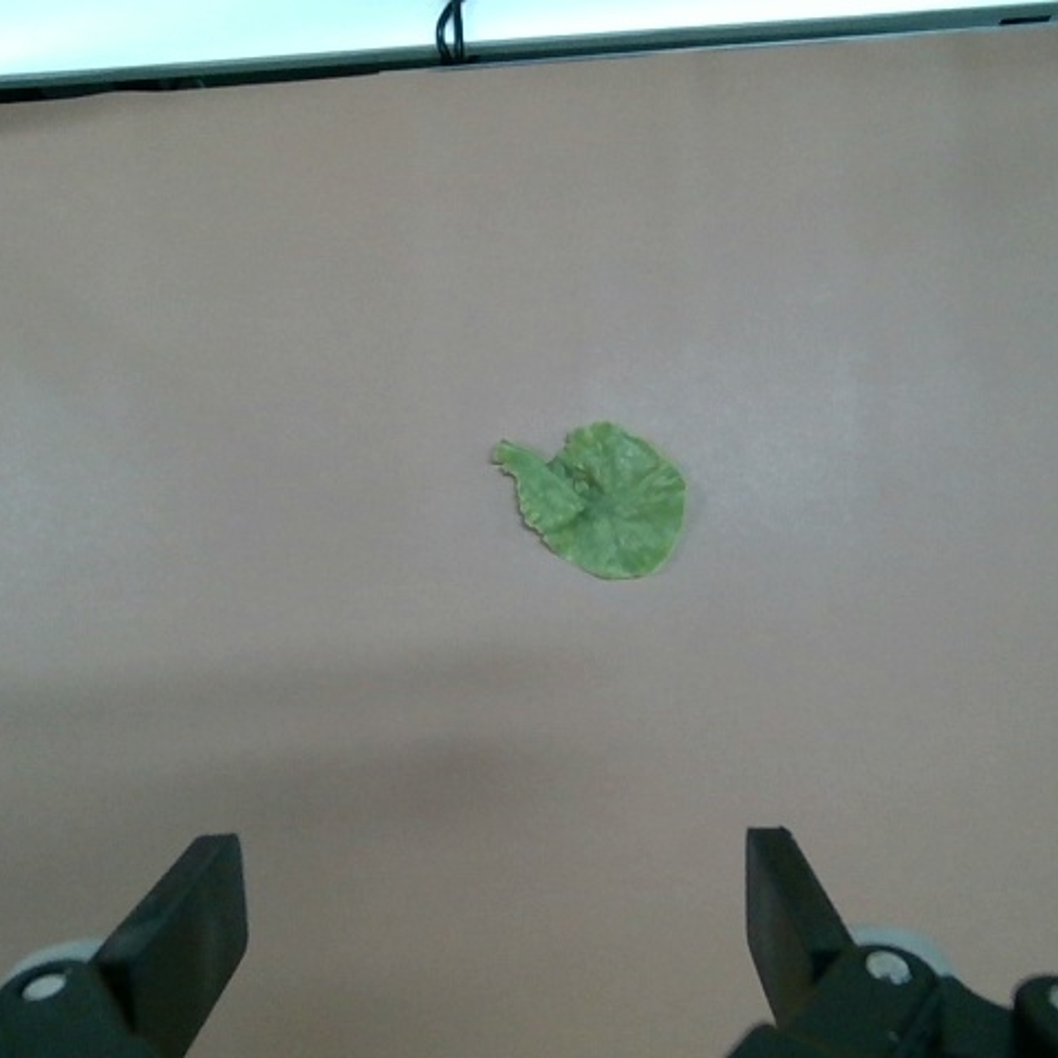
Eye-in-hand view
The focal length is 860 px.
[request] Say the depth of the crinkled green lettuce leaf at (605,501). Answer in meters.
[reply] Around 0.623 m.
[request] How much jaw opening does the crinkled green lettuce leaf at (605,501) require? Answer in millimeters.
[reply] That'd be about 100 mm.
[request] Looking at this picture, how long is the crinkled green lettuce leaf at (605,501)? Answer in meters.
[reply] Somewhere around 0.144 m.
